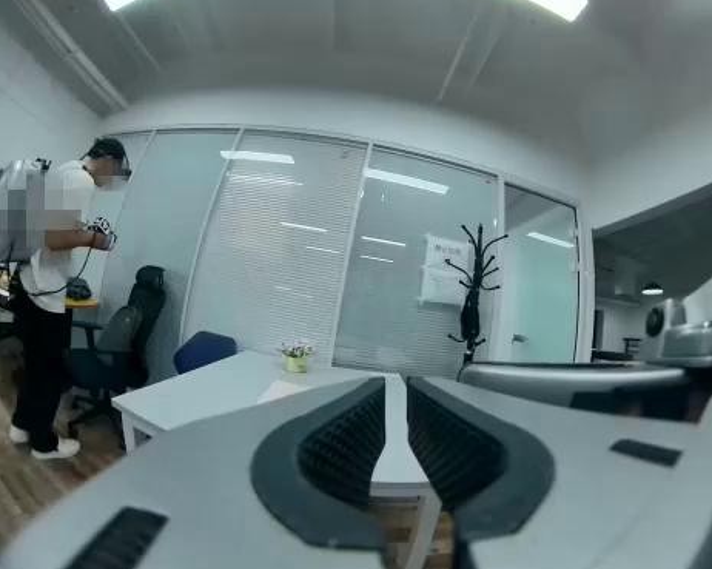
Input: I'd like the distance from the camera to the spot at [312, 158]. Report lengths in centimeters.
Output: approx. 160.2 cm
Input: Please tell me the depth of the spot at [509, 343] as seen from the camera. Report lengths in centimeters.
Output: approx. 145.2 cm
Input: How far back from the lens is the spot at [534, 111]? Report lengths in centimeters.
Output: approx. 150.5 cm
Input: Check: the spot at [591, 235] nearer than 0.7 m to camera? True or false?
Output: false
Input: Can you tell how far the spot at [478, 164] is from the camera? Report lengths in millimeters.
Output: approx. 1501 mm
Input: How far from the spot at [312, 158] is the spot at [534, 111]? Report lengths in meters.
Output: approx. 2.210 m
